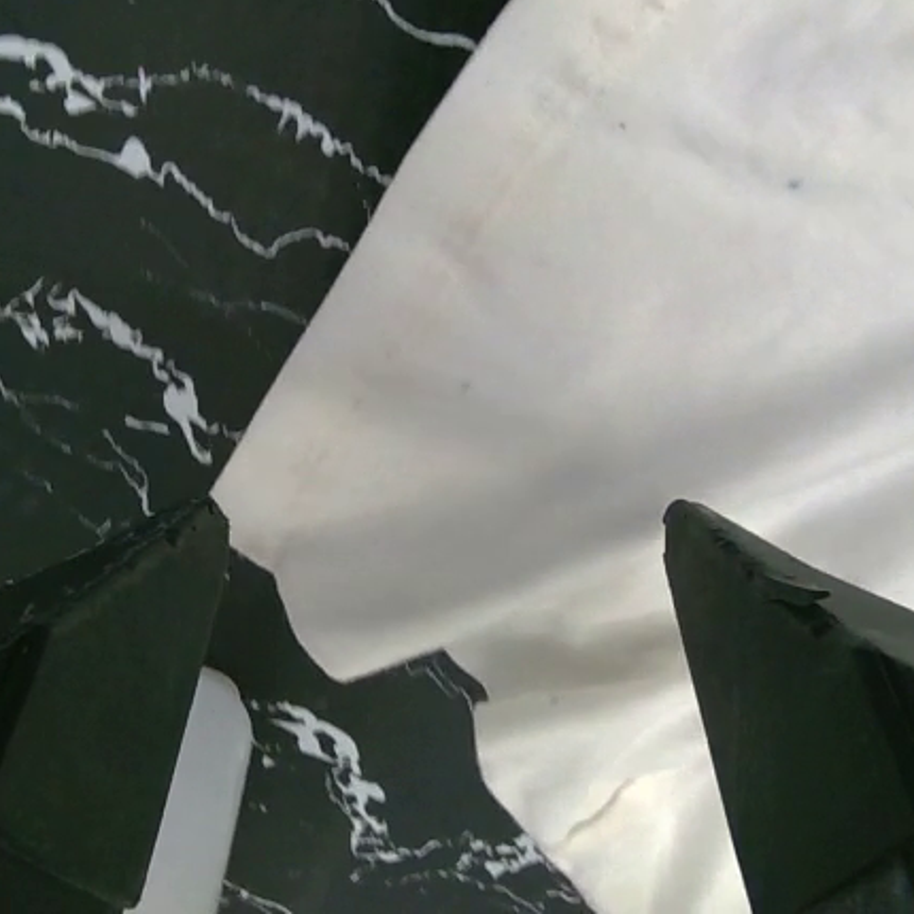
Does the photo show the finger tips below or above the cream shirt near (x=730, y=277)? Below.
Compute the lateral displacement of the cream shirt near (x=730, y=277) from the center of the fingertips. Right by 5.2 cm.
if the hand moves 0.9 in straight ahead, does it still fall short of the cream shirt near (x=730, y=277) Yes.
